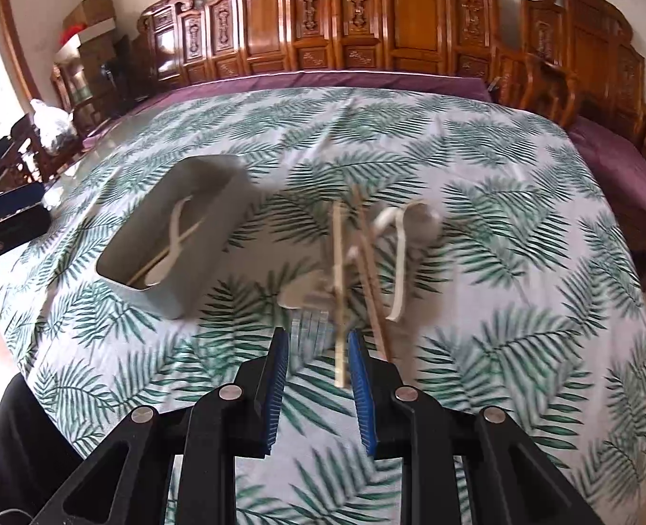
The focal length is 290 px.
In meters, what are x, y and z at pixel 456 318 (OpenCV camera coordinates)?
(0.117, 0.048, 0.233)

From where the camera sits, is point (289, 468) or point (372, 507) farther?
point (289, 468)

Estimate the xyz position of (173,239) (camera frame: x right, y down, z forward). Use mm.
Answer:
(-171, -27, 304)

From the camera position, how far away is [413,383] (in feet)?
0.669

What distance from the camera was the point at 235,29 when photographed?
1.085 meters

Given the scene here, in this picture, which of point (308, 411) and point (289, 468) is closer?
point (289, 468)

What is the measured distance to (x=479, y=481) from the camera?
0.165 feet

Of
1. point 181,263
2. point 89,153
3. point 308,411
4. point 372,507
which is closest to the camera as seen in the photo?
point 372,507

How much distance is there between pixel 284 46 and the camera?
43.03 inches

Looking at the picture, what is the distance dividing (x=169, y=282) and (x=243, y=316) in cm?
7.5

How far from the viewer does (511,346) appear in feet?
0.680

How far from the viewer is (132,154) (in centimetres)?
55.2

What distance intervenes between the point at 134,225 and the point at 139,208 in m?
0.023

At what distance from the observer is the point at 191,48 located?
1202mm

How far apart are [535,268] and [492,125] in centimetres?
34.8

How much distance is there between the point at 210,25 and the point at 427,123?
4.730ft

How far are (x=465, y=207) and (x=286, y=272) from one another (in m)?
0.220

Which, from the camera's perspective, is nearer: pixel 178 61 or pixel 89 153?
pixel 89 153

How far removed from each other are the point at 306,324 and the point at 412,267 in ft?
0.375

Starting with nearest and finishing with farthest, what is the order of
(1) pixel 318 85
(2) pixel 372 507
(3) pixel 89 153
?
(2) pixel 372 507
(3) pixel 89 153
(1) pixel 318 85

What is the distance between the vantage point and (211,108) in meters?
0.634

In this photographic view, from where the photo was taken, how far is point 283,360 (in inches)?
4.11

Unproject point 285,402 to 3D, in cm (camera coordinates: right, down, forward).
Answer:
(-2.9, 10.8, 20.6)
